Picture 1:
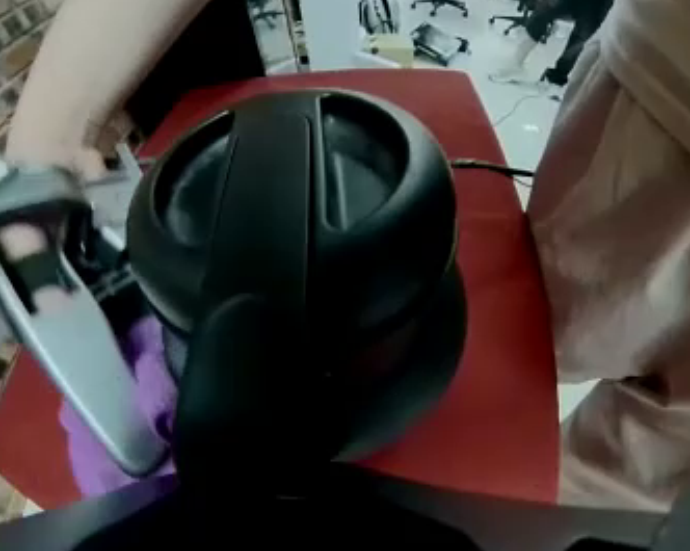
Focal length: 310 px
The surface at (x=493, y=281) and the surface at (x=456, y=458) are 172 mm apart.
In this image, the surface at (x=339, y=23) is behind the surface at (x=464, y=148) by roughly 956 mm.
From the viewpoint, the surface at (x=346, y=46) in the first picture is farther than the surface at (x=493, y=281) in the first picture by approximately 1179 mm.
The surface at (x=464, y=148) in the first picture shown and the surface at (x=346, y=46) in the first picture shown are 1481 mm apart.
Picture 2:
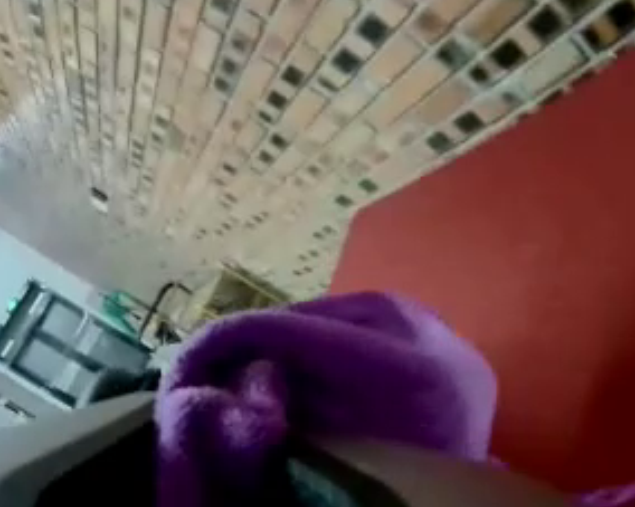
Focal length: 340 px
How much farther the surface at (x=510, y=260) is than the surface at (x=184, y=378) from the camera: 170 mm.
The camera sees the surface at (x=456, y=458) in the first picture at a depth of 228 mm.
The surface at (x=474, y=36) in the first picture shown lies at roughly 2846 mm from the camera.
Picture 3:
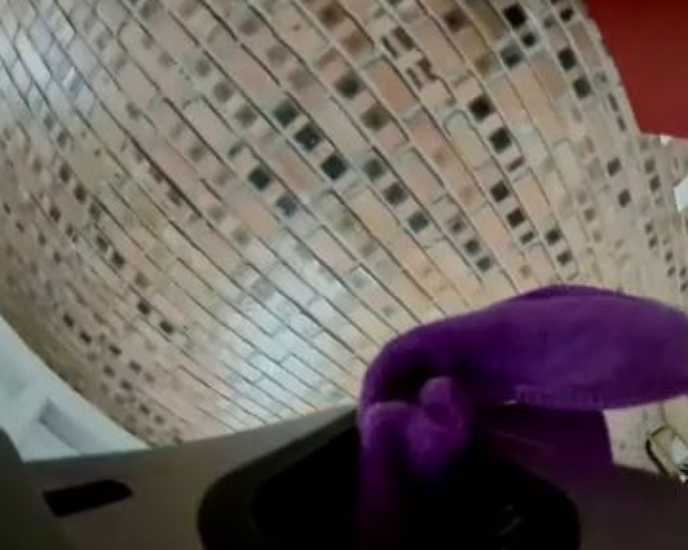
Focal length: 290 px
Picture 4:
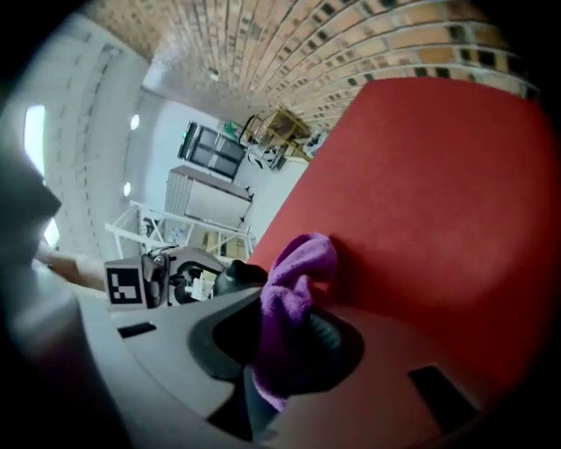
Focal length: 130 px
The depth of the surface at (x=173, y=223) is 1585 mm.
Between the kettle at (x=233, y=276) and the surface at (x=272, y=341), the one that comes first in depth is the surface at (x=272, y=341).
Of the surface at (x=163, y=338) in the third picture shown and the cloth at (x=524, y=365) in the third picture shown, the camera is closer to the cloth at (x=524, y=365) in the third picture shown.
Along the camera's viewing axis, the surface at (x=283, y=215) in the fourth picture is 307 mm out.
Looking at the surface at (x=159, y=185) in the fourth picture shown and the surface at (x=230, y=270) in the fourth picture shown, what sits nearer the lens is the surface at (x=230, y=270) in the fourth picture shown.
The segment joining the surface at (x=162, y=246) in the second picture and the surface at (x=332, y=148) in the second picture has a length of 1411 mm.
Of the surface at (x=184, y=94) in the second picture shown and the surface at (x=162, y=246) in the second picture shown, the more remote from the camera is the surface at (x=162, y=246) in the second picture shown.
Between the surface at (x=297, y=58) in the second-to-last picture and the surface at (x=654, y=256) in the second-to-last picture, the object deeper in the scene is the surface at (x=654, y=256) in the second-to-last picture.
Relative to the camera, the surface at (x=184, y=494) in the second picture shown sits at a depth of 78 mm.
